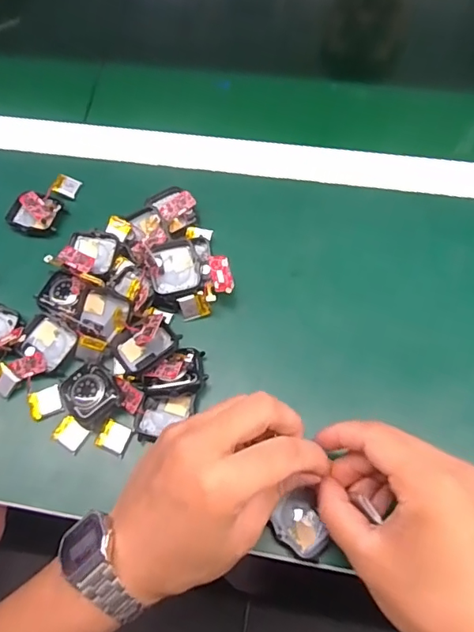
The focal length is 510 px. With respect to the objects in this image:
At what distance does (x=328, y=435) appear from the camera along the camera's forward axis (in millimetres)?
304

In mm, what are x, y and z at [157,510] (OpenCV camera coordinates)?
(-41, 99, 267)

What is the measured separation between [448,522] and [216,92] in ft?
4.031

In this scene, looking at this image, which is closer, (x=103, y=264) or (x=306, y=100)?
(x=103, y=264)

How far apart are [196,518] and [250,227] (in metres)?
0.247

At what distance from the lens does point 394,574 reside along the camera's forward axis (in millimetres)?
255

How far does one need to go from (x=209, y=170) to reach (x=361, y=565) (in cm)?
33.4

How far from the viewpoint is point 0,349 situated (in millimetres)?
372

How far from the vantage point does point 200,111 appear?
4.308 ft

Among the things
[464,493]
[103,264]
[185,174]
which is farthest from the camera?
[185,174]

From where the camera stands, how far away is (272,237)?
422mm

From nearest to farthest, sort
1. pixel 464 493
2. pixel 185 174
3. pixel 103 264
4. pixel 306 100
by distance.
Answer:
pixel 464 493 < pixel 103 264 < pixel 185 174 < pixel 306 100

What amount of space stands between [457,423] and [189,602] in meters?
0.337

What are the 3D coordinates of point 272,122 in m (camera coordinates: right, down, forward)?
(0.084, -0.461, 1.175)

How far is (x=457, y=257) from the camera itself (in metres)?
0.413

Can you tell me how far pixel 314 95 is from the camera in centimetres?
110.3

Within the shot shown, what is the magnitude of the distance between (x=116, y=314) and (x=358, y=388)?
0.614 feet

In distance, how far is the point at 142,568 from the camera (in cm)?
26.8

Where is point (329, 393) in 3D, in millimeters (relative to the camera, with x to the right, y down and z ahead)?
(67, 56, 384)

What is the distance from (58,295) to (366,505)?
0.861 feet

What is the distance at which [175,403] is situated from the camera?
0.365m

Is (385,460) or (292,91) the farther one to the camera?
(292,91)

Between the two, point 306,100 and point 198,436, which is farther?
point 306,100
